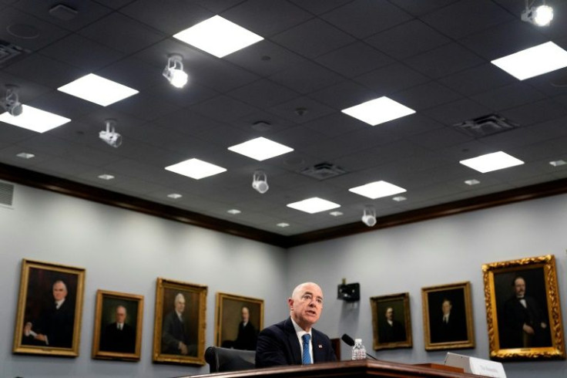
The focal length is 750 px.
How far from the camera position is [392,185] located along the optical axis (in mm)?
15102

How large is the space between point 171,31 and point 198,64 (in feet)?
2.97

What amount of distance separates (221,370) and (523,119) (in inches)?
277

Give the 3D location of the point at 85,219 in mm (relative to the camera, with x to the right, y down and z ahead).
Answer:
(-3980, 613, 15109)

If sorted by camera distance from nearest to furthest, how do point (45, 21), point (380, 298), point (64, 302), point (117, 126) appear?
point (45, 21) < point (117, 126) < point (64, 302) < point (380, 298)

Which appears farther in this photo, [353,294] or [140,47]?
[353,294]

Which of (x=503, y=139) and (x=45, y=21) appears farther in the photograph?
(x=503, y=139)

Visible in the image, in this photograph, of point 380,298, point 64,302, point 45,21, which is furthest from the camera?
point 380,298

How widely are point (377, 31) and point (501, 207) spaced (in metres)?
7.74

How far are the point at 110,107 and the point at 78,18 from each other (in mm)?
2636

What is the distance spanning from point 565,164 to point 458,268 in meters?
3.34

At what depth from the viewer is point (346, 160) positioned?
13.5m

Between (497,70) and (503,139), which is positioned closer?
(497,70)

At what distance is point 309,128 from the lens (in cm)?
1207

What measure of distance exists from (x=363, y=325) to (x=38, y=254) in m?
7.49

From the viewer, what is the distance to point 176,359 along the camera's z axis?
52.2ft

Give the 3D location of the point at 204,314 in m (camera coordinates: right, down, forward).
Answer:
(-1.76, 2.79, 16.72)

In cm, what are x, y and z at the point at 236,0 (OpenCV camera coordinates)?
(-52, -209, 834)

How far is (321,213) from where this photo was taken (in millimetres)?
17031

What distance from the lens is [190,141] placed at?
41.6 feet

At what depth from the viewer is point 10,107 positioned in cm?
1038

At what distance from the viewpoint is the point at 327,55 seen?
31.6 ft

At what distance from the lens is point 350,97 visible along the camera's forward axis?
1090 cm
